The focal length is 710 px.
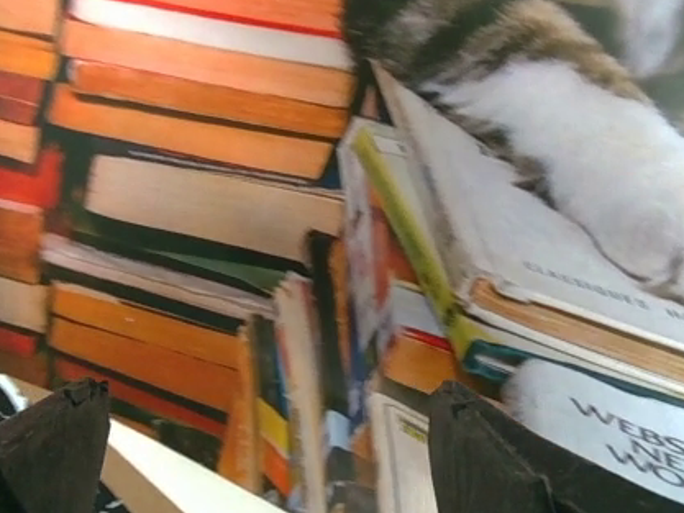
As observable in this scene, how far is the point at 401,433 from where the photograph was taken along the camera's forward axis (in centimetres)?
19.8

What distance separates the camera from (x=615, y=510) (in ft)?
0.251

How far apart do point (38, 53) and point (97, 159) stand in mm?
34

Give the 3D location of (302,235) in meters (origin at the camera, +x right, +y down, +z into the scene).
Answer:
(-0.011, -0.005, 0.193)

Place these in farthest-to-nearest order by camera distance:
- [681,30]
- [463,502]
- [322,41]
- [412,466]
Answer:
[412,466] → [322,41] → [681,30] → [463,502]

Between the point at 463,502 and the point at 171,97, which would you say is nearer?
the point at 463,502

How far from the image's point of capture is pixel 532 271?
0.180 metres

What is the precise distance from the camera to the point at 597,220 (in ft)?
0.565

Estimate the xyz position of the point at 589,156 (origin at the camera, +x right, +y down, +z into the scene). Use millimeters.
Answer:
(57, -23, 169)

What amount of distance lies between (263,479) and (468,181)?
10.9 centimetres

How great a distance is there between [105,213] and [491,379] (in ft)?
0.394

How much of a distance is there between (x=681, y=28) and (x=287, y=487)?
156 millimetres

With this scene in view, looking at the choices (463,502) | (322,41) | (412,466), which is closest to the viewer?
(463,502)

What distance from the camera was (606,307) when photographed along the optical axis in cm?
17.7

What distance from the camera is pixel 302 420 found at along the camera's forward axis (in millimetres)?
206

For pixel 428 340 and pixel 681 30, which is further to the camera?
pixel 428 340

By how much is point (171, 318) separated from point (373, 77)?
0.092m

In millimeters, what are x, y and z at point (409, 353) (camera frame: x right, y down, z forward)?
(18, 26, 193)

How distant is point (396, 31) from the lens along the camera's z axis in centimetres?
17.3

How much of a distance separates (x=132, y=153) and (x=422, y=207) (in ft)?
0.273

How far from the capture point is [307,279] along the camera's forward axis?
0.642 ft

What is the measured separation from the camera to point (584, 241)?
0.573 ft

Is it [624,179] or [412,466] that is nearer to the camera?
[624,179]
